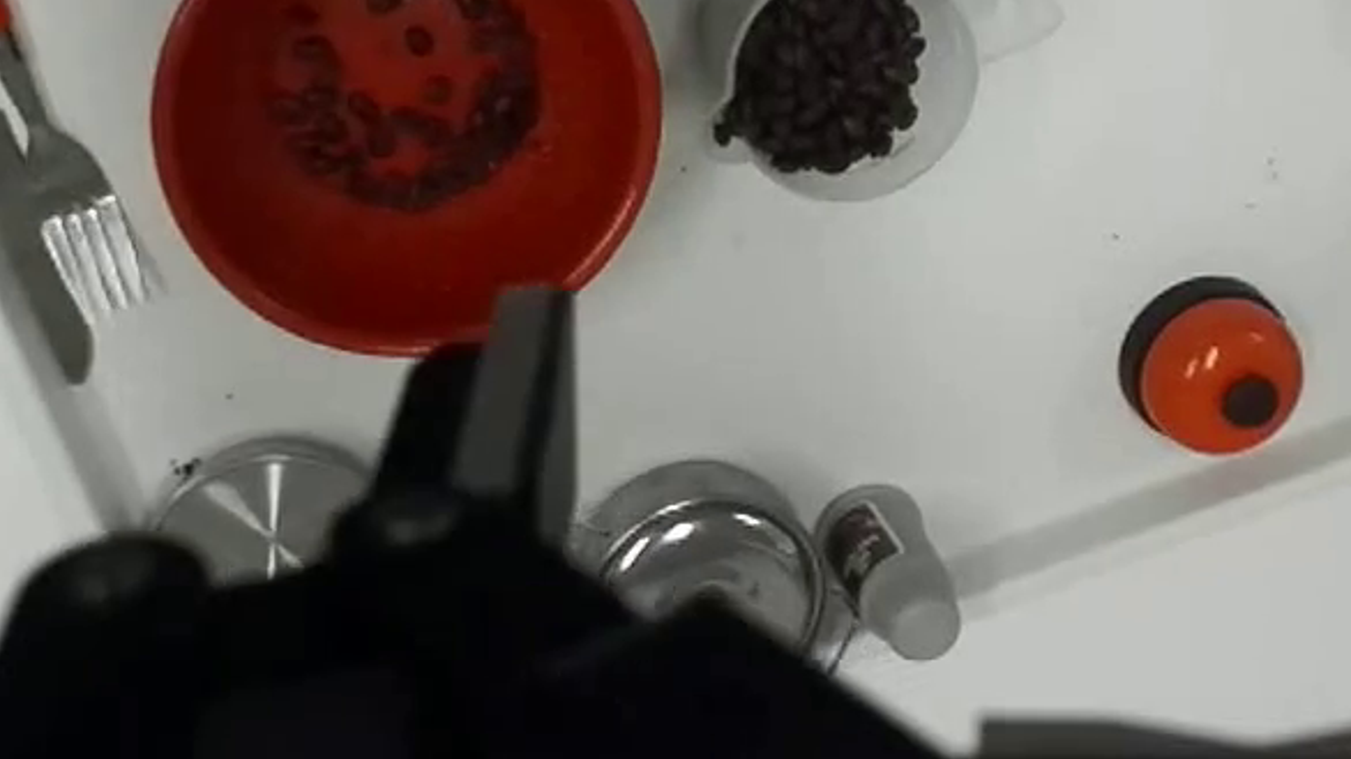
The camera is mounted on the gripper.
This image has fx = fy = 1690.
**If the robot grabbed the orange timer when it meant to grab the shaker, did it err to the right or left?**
right

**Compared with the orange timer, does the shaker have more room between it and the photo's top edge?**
yes

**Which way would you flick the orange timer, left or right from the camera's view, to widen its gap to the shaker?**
right

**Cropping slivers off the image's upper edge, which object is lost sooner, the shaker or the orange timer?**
the orange timer

